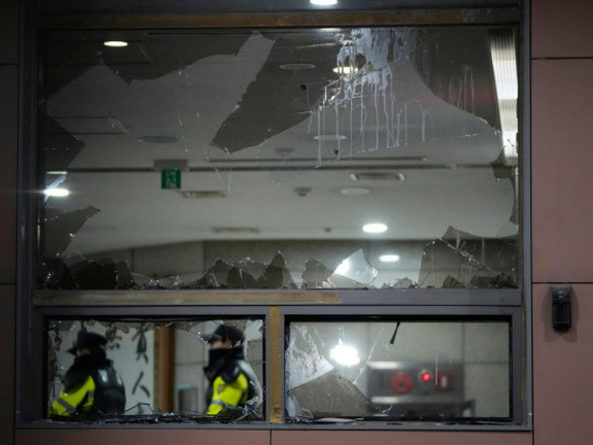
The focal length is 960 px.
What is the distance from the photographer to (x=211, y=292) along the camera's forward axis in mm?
5137

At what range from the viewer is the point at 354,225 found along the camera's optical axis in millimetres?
5225

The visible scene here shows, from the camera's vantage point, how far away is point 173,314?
5163 mm

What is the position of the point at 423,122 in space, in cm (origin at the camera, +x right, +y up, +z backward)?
(69, 54, -519)

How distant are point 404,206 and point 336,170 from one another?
1.37 feet

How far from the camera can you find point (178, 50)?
209 inches

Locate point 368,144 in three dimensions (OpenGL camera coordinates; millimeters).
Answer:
(388, 422, -5222)

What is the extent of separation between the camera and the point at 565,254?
4.94 meters

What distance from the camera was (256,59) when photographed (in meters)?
5.27

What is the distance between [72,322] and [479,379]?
2.23m

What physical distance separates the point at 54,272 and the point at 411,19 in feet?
7.84

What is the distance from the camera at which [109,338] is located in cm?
543

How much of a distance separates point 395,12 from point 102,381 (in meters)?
2.59

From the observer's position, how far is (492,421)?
5.04 m

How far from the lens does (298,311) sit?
5.11m

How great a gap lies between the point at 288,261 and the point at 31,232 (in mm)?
1409

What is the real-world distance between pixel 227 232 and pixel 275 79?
87 cm

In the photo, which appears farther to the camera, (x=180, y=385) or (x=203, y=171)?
(x=180, y=385)

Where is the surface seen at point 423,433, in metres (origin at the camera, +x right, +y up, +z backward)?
(0.65, -1.08, -4.92)

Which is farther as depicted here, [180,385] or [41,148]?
[180,385]

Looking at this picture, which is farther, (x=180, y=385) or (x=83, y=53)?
(x=180, y=385)
